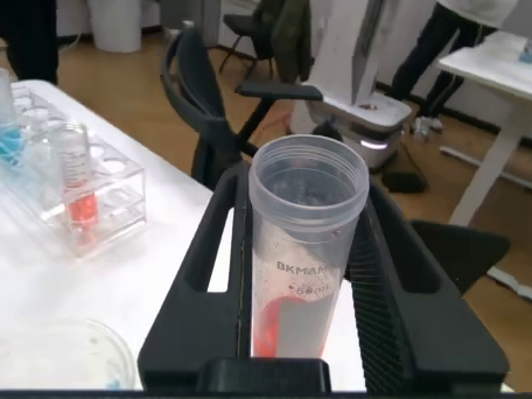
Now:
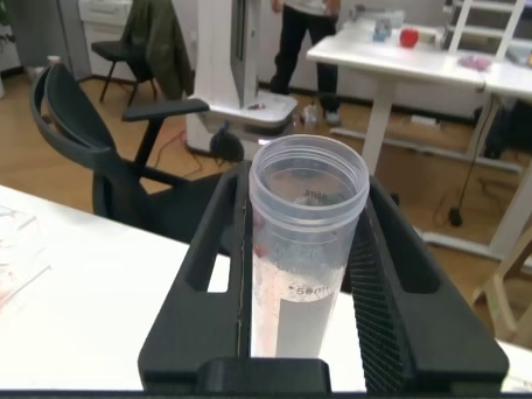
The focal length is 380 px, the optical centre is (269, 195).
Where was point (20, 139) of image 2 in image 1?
[144, 91]
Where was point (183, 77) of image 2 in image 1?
[302, 62]
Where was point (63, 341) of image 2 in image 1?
[140, 292]
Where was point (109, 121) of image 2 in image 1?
[224, 92]
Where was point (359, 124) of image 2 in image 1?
[476, 149]
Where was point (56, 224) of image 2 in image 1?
[159, 179]
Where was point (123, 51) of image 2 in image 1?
[250, 27]
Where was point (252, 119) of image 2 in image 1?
[360, 118]
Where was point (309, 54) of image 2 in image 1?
[441, 63]
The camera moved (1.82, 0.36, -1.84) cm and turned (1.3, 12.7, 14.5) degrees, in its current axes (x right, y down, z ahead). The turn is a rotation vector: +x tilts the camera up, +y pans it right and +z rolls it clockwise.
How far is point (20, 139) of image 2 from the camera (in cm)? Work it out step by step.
In image 1: (144, 91)
Lens distortion: small
Corrected for the turn = (144, 91) rotated by (-1.3, -12.7, -14.5) degrees = (19, 138)
Shift in x = 19 - 20 = -1 px, too small to triangulate
Depth by eye ≈ 215.5 cm
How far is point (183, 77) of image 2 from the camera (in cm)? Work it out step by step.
In image 1: (302, 62)
Lens distortion: small
Corrected for the turn = (302, 62) rotated by (-1.3, -12.7, -14.5) degrees = (185, 76)
Shift in x = 185 - 183 = 2 px, too small to triangulate
Depth by eye ≈ 258.4 cm
